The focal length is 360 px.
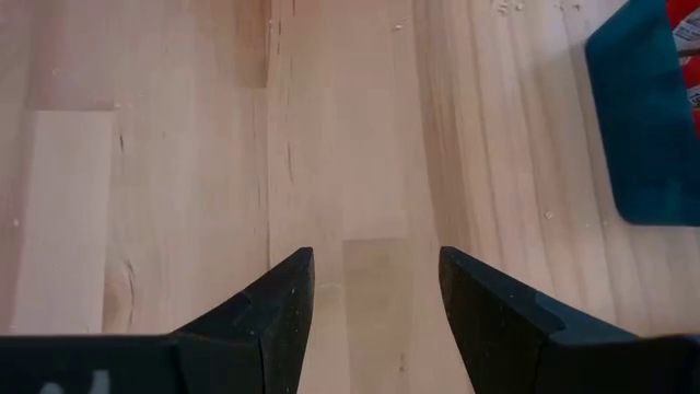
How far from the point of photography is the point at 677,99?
233 mm

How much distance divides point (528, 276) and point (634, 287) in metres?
0.097

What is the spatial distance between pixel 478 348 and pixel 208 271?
0.171 metres

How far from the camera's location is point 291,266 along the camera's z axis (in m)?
0.089

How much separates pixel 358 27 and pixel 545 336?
0.254 metres

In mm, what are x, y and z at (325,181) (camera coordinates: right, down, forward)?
(-15, -12, 235)

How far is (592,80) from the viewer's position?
0.983 feet

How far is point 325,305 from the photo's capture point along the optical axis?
0.724 feet

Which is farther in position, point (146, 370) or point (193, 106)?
point (193, 106)

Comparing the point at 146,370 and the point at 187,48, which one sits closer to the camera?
the point at 146,370

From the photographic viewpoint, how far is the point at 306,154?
0.773 ft

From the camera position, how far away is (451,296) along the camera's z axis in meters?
0.096

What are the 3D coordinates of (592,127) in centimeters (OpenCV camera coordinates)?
(20.5, -6.0, 29.4)

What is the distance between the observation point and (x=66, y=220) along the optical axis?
7.79 inches

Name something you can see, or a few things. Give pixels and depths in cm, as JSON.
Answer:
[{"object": "blue bin", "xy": [645, 122], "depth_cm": 25.5}]

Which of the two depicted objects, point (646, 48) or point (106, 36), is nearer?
point (106, 36)

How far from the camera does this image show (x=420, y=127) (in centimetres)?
25.8

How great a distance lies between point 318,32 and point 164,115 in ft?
0.396
